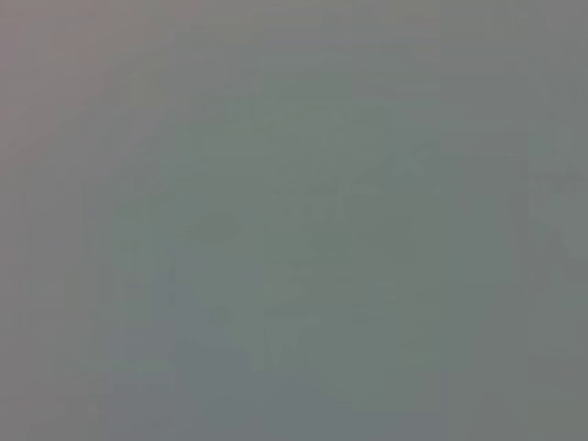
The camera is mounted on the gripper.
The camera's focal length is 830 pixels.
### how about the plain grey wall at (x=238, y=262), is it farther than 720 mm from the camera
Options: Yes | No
No

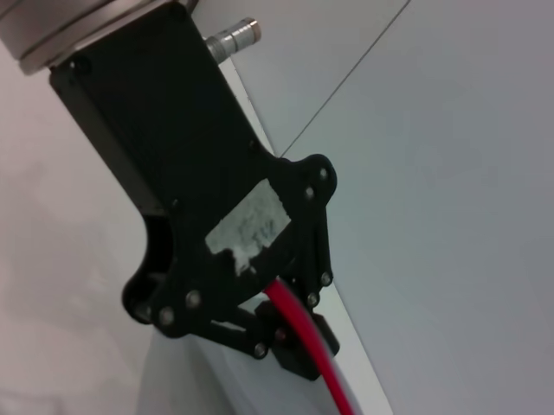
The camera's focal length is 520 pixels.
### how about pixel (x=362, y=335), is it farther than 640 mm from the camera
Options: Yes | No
No

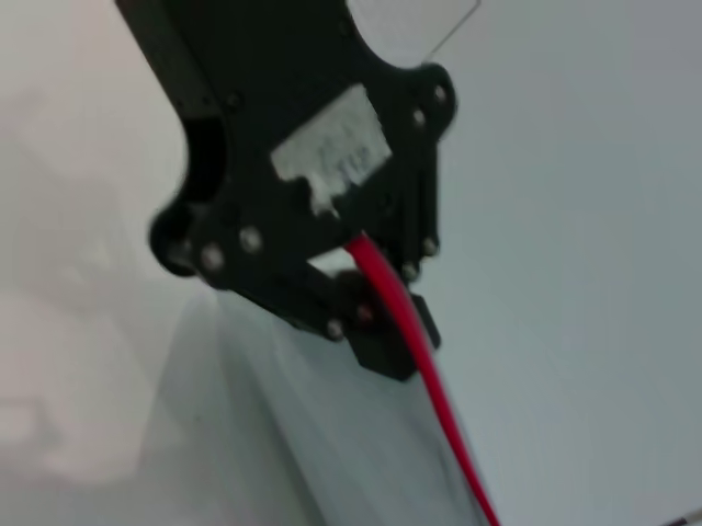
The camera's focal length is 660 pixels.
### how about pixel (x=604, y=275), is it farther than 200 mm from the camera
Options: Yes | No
Yes

